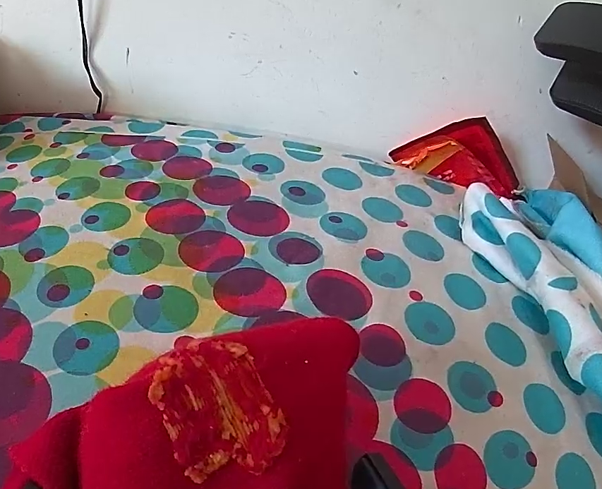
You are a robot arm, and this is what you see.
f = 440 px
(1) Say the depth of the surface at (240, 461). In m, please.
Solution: 0.089 m
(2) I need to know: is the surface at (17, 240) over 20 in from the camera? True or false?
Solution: False
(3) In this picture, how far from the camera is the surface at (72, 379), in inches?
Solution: 4.9 in
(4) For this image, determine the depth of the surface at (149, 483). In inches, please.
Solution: 3.1 in
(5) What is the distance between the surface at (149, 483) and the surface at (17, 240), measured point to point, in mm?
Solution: 153 mm
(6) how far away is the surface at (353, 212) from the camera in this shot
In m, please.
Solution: 0.244 m
